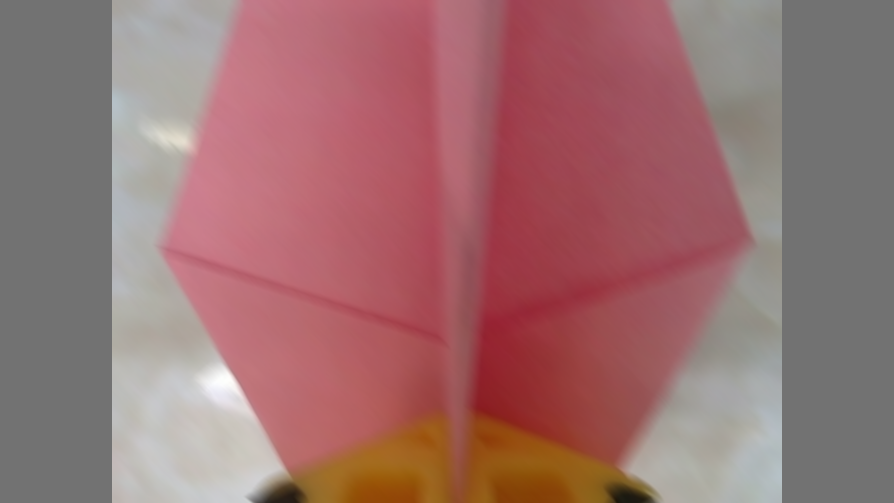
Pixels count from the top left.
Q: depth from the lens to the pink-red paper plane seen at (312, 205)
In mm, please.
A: about 95 millimeters
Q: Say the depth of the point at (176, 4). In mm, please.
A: about 95 millimeters
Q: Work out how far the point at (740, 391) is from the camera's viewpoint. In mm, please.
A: about 109 millimeters
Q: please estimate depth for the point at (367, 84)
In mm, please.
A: about 93 millimeters
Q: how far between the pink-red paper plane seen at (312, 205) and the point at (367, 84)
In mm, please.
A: about 26 millimeters
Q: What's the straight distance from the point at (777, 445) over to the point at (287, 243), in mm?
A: about 124 millimeters
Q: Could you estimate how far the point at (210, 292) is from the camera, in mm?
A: about 98 millimeters
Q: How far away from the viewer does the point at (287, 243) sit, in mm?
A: about 95 millimeters
